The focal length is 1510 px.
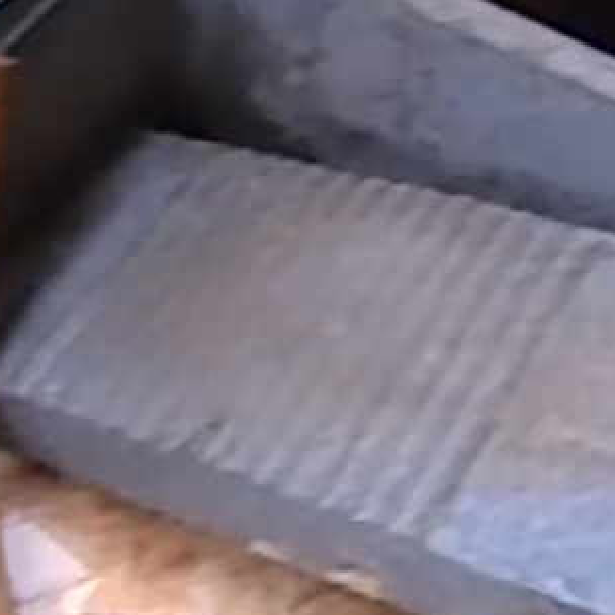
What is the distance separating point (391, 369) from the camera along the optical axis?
0.781 meters

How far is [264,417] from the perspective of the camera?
0.773 m

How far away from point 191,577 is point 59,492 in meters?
0.093

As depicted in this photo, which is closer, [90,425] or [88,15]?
[90,425]

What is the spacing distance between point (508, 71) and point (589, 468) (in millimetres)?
267

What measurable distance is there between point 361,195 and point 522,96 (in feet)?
0.363

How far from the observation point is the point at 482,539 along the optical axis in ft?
2.301

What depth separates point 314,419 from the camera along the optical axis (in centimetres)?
76.5

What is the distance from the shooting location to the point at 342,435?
29.66 inches

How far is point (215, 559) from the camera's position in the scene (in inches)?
33.05

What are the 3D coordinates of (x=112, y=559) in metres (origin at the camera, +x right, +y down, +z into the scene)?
(-0.110, 0.141, 0.852)

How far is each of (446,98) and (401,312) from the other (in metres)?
0.171

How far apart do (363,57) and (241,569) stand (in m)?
0.317

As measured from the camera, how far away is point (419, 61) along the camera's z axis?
90.7 centimetres

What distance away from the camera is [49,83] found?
36.47 inches

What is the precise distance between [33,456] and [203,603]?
12.3cm

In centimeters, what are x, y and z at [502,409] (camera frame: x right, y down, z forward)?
(9.5, 4.9, 74.8)

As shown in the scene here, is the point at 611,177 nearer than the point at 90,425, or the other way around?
the point at 90,425

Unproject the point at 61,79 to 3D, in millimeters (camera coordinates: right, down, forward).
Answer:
(-154, -142, 932)

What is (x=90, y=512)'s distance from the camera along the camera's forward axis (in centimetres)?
86.1
